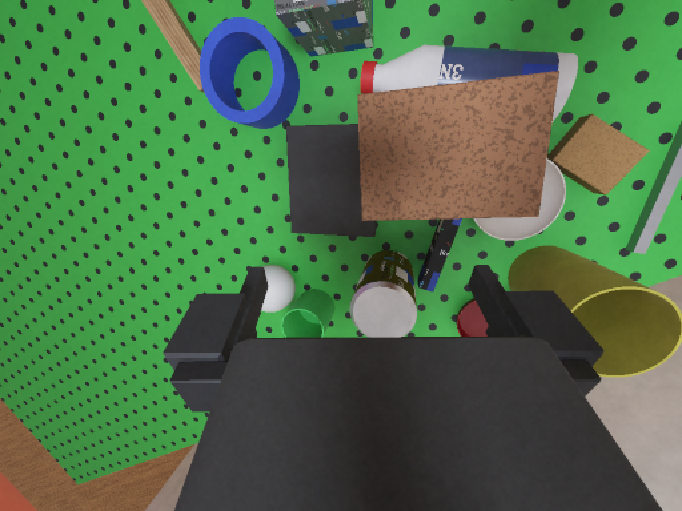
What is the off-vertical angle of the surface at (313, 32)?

Approx. 0°

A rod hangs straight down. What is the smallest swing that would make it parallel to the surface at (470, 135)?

Approx. 90°

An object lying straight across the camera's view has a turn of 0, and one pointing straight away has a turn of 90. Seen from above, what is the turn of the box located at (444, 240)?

Approx. 76°

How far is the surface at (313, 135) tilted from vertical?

Approx. 90°

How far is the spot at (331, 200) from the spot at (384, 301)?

Approx. 15.3cm

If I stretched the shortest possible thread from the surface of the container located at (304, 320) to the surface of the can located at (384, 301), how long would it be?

Approx. 6.1cm

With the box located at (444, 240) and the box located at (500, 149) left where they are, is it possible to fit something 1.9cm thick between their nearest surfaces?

No

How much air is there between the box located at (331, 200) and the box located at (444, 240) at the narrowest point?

Approx. 7.1cm

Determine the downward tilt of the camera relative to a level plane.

Approx. 69°

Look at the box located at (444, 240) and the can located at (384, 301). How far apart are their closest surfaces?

Approx. 0.7cm

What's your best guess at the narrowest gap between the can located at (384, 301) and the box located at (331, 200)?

Approx. 2.3cm

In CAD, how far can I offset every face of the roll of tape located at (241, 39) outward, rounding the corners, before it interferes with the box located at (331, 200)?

Approx. 1.3cm

